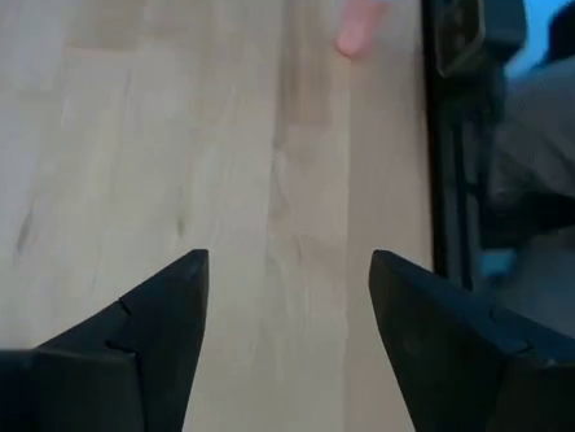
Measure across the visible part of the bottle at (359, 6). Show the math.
Real span: about 2.2 cm
Opposite edges: (346, 3), (384, 13)
Apparent span = sqrt((384 - 346)^2 + (13 - 3)^2) = 39 px
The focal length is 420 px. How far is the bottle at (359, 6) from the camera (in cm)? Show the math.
Distance from the camera = focal length * real span / apparent span = 420 * 2.2 / 39 = 23.7 cm
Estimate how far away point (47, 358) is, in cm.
4.1
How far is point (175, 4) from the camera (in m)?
0.285
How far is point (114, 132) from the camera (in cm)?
25.7
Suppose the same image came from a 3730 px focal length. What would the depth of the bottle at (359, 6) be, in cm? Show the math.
Distance from the camera = focal length * real span / apparent span = 3730 * 2.2 / 39 = 210.4 cm
